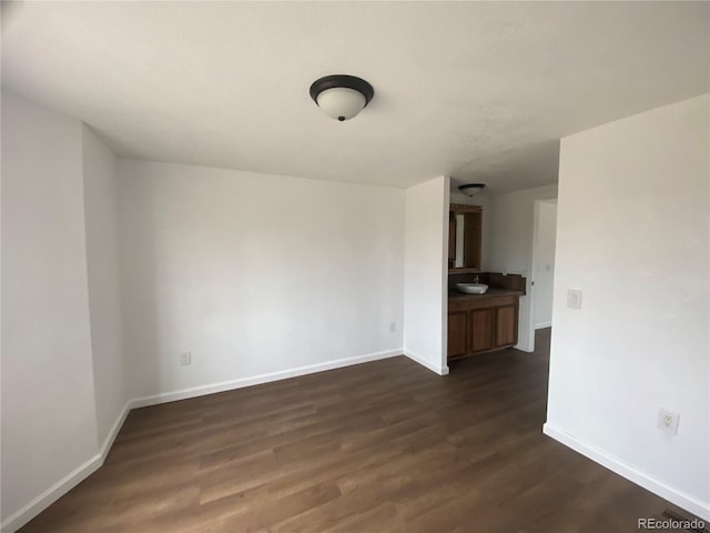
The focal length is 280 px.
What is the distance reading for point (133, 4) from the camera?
3.08 feet

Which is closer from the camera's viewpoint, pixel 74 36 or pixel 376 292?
pixel 74 36

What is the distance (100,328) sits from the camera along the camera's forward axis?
78.8 inches

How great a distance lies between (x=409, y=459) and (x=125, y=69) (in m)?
2.76

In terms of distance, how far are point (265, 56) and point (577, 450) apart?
123 inches

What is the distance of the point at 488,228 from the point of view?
4441mm

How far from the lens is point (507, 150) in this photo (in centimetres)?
234

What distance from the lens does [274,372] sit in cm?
315

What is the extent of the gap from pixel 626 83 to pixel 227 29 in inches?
72.9

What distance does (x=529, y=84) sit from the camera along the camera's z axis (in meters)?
1.39

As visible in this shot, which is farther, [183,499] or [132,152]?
[132,152]

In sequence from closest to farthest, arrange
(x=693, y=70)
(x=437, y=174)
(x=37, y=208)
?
1. (x=693, y=70)
2. (x=37, y=208)
3. (x=437, y=174)

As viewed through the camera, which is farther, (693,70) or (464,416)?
(464,416)

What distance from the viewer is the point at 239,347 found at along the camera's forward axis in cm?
298

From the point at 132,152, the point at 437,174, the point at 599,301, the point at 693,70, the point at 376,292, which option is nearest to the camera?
the point at 693,70

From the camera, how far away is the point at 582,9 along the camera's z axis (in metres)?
0.95

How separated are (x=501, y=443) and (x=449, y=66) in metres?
2.49

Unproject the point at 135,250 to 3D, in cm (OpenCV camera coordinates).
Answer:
(-199, -15, 255)

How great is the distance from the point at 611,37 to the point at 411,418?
104 inches

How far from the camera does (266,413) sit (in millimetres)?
2539

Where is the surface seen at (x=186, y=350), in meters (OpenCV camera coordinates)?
(-1.66, 0.83, 2.77)

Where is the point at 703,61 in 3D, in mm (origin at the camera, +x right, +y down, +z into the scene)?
(1532, -899, 1232)

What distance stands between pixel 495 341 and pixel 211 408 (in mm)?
3587
